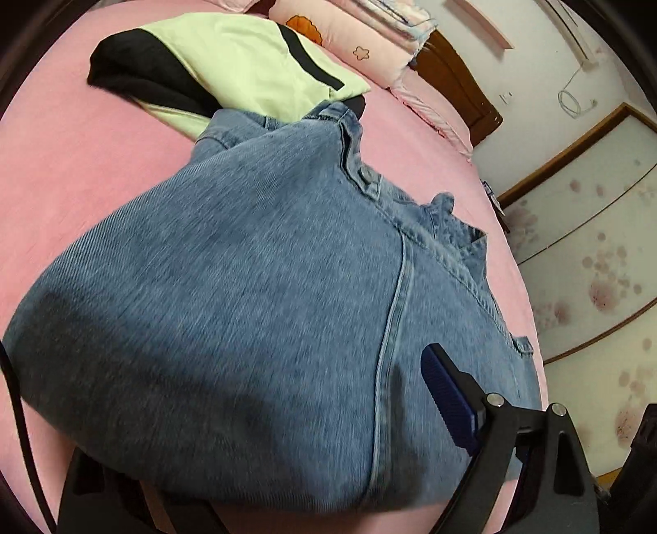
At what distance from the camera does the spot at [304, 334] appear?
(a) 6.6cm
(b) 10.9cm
b

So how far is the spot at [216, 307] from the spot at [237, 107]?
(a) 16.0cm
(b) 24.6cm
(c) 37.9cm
a

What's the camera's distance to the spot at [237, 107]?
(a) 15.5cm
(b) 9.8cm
a

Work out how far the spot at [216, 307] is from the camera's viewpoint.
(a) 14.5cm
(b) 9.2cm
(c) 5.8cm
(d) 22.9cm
b

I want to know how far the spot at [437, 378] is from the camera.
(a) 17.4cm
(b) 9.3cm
b

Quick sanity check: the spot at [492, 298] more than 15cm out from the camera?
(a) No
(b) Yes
b

